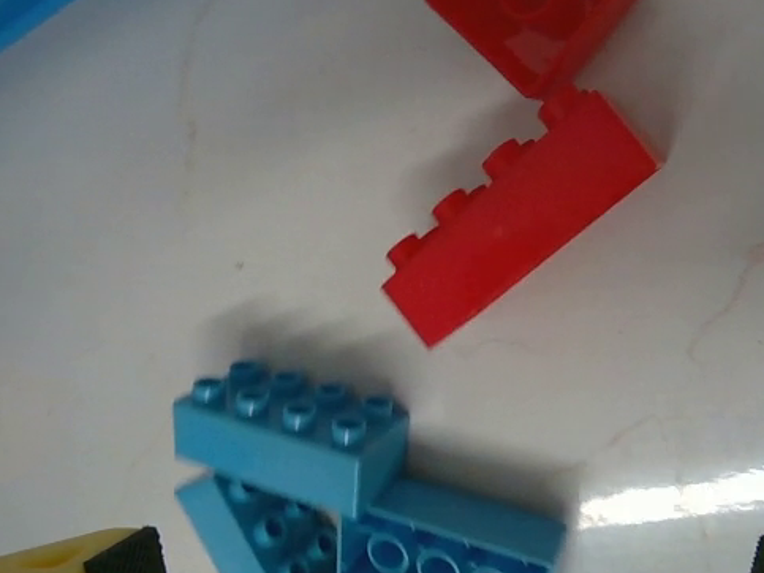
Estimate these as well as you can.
If you crop this photo a little at a time from the bottom edge, which of the blocky red brick at pixel [530, 16] or the long red brick at pixel [519, 236] gets cut off first?
a) the long red brick
b) the blocky red brick
Answer:
a)
Should a centred tool travel towards or away from the right side of the frame to grab the blocky red brick at pixel [530, 16]?
a) towards
b) away from
Answer:
a)
If the long red brick at pixel [519, 236] swapped spots with whatever lies at the centre of the frame, would the centre item head right or left?
a) right
b) left
Answer:
a)
If rows were numbered upward starting from the bottom edge, which of the long red brick at pixel [519, 236] or the blocky red brick at pixel [530, 16] would be in a higher-numbered row?
a) the blocky red brick
b) the long red brick
Answer:
a)
